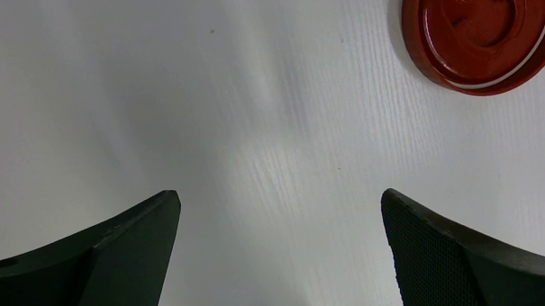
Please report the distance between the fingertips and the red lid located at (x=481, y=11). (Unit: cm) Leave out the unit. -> 20.6
